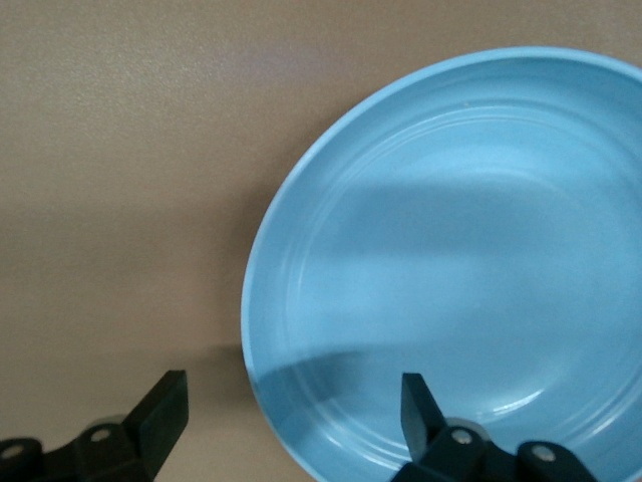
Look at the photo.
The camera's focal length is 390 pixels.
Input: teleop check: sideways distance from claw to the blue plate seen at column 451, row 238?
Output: 0.064 meters right.
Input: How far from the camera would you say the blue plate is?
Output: 0.161 meters.
